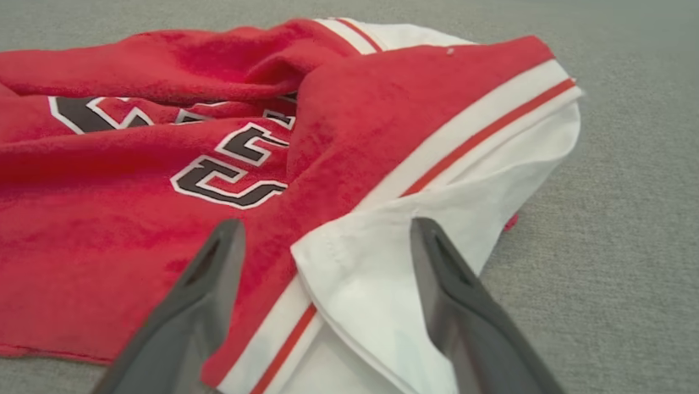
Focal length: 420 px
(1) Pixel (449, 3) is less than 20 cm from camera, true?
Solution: No.
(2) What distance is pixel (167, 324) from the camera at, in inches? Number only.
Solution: 2.9
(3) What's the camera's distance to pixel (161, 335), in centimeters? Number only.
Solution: 7.0
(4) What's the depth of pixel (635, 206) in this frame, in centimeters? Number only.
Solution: 21.2
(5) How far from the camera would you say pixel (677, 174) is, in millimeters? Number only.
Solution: 231
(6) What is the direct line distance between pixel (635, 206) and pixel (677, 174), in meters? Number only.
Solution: 0.042
